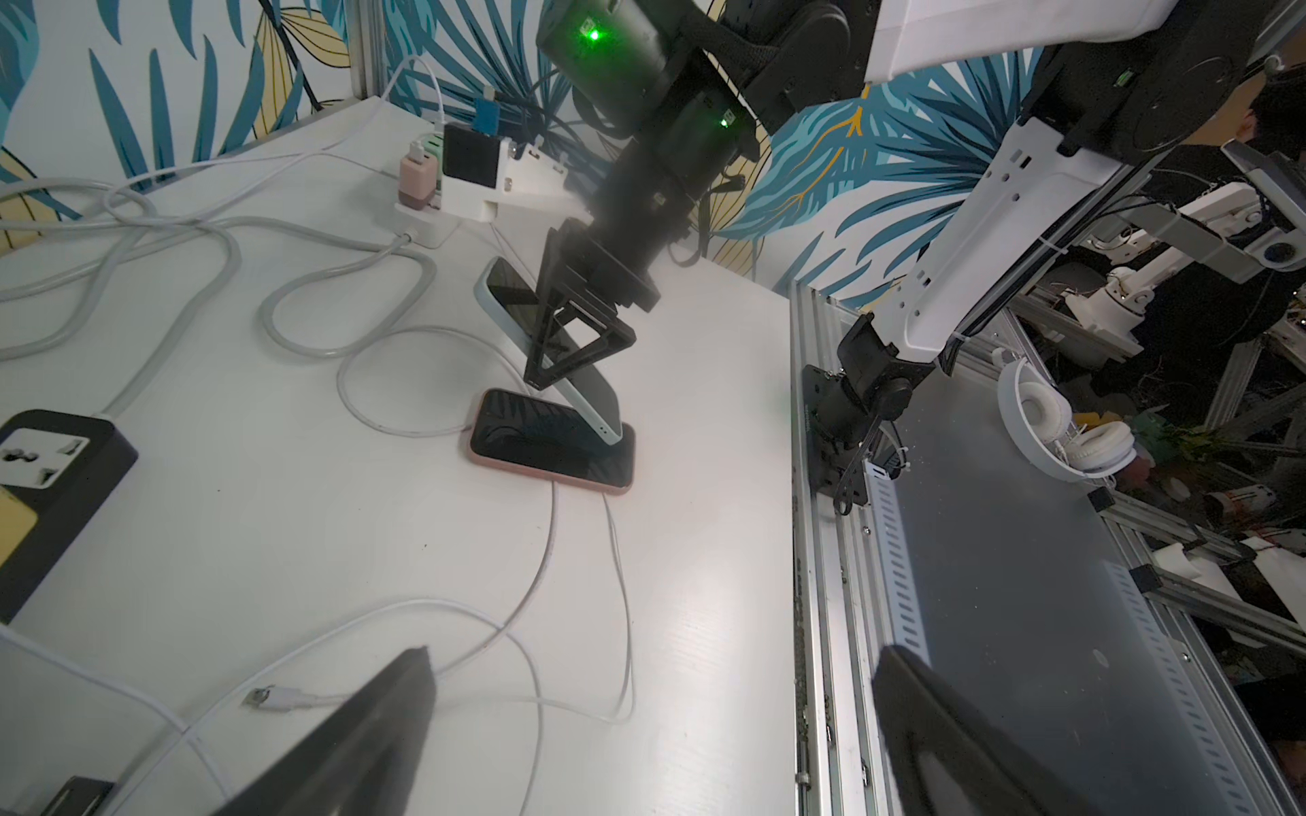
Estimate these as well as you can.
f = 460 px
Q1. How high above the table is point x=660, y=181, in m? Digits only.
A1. 0.243

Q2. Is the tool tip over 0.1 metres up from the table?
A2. Yep

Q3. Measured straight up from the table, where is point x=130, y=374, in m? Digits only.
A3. 0.000

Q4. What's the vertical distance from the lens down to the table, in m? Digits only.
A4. 0.362

